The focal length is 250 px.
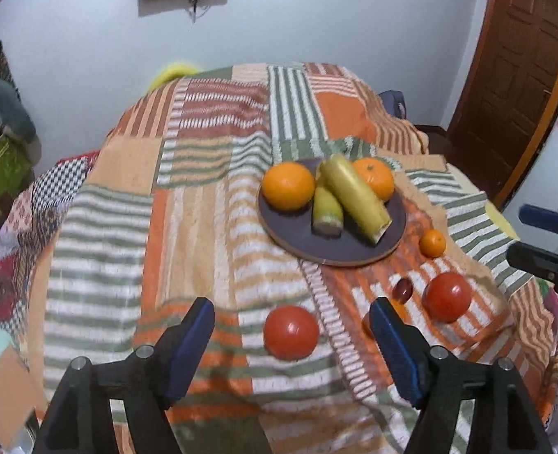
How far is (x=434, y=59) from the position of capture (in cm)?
130.8

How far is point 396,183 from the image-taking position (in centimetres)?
36.0

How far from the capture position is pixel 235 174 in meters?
0.331

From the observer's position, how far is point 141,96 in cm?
100.8

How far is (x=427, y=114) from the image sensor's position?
1.726m

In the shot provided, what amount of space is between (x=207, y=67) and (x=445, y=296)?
130.6 centimetres

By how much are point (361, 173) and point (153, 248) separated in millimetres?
266

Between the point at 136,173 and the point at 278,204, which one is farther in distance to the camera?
the point at 136,173

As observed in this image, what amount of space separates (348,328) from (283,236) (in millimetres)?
119

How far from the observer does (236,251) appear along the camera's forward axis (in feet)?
0.870

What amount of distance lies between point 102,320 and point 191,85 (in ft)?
1.479

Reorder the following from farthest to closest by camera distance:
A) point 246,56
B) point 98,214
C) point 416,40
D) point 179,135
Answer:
point 416,40 > point 246,56 > point 179,135 > point 98,214

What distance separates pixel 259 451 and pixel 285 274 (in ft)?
0.553

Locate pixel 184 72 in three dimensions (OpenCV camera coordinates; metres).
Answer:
(-0.466, -0.744, 0.999)

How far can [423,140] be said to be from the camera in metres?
0.531

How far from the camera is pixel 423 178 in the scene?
36.9cm

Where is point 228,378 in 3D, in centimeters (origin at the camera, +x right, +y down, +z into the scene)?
(-4.0, 11.6, 16.6)

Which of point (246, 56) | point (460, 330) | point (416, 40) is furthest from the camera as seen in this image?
point (416, 40)

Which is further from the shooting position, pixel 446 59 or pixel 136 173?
pixel 446 59

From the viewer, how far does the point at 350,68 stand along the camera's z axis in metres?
1.265

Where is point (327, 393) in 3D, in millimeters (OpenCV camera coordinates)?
(37, 132, 166)

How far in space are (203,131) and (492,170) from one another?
2.143m

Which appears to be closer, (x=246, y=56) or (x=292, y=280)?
(x=292, y=280)
